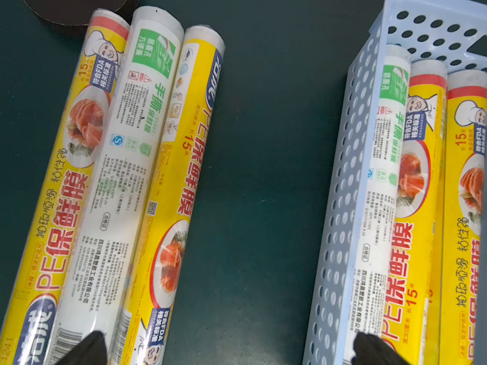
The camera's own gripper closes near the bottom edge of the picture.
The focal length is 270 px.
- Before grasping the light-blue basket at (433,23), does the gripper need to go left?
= No
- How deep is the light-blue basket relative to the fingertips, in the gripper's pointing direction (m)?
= 0.197
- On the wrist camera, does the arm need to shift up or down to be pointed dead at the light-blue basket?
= up
